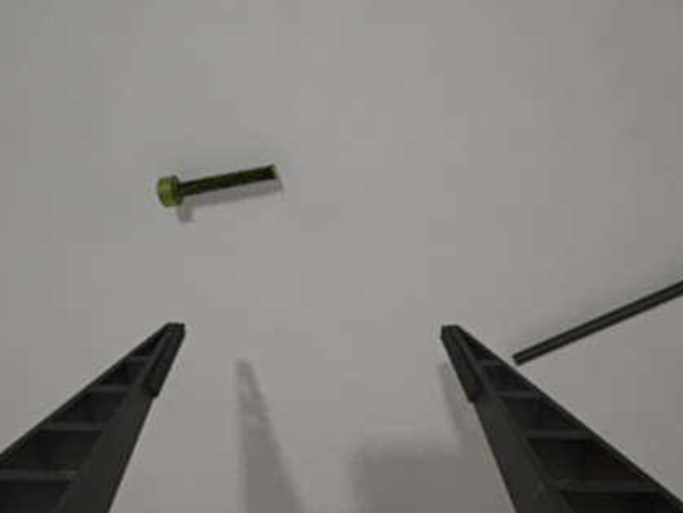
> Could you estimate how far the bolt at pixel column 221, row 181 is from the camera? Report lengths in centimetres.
Its depth is about 15.2 centimeters.
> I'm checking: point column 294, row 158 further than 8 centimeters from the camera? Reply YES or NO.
YES
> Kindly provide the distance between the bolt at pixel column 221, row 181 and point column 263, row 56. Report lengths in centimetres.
approx 4.6 centimeters
